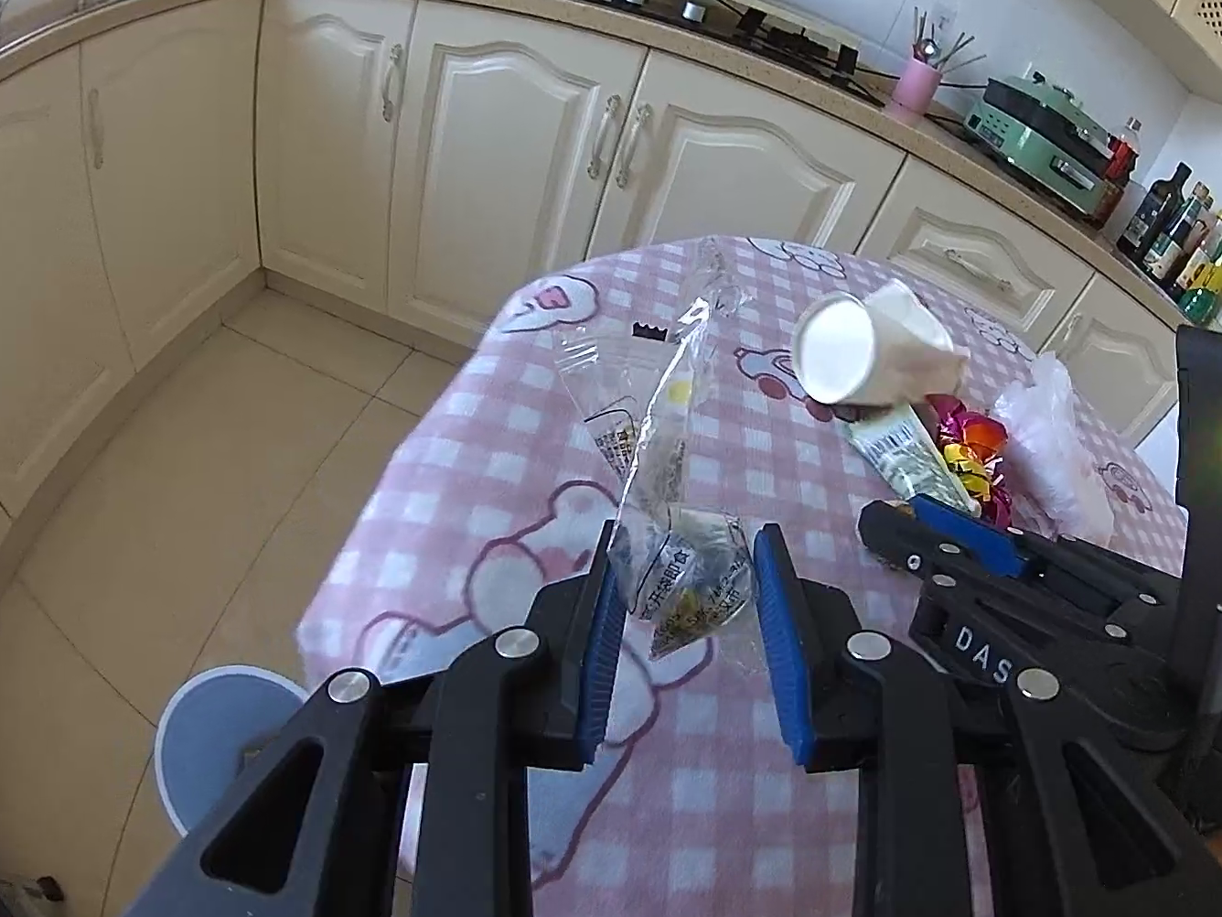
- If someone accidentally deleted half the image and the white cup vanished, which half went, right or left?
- Right
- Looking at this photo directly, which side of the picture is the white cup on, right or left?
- Right
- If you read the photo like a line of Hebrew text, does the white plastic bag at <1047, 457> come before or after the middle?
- Before
